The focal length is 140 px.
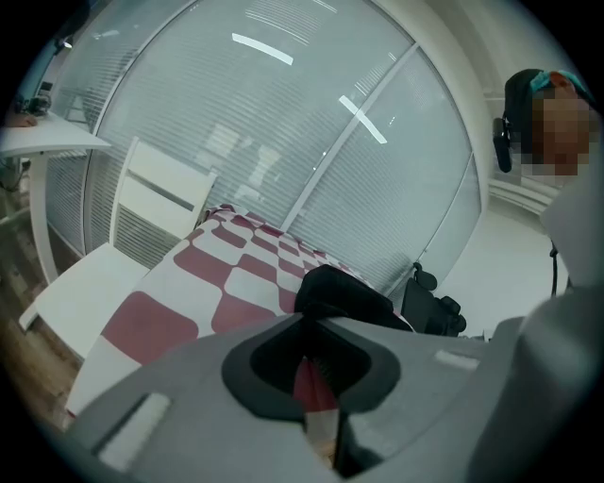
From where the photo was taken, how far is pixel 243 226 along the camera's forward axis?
42.7 cm

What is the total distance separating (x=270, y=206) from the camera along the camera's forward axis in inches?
22.54

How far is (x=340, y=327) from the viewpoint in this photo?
0.257ft

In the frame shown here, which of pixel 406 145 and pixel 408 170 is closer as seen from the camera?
pixel 406 145

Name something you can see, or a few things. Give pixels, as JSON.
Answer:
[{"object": "bag", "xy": [343, 293]}]

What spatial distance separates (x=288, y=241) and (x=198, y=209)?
1.109ft

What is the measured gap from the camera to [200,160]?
1.393ft

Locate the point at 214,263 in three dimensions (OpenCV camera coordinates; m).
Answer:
(-0.147, 0.034, 0.213)

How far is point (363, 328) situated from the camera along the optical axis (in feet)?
0.246

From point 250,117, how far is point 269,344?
0.651m

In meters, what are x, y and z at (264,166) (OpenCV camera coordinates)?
(-0.150, -0.299, 0.504)

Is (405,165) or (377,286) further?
(377,286)

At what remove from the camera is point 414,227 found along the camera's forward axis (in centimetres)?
84.0

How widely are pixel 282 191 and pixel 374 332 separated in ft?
1.877

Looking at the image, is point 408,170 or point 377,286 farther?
point 377,286

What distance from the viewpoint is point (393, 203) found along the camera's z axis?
719 millimetres

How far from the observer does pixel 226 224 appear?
36.7 centimetres

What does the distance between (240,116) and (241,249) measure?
50.1cm
